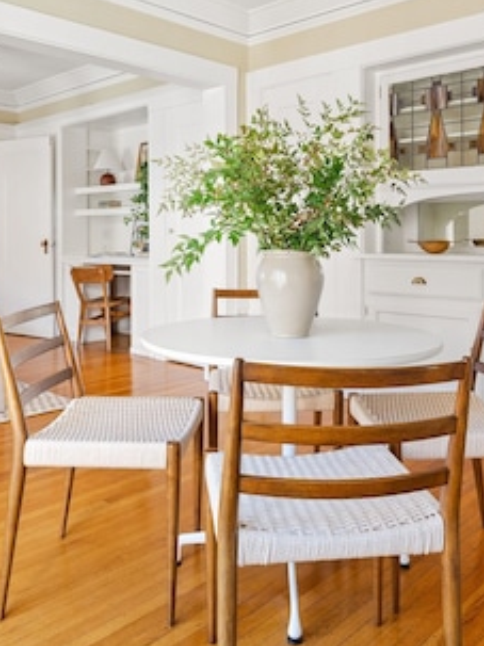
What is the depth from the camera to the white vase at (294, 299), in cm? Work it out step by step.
Opposite edges: (290, 249), (290, 338)
True size across the line of sight ≈ 28.0 cm
Size in pixels = 338 - 249 = 89 px
Focal length ≈ 620 px
Depth = focal length · true size / size in pixels = 620 · 28.0 / 89 = 195.1 cm
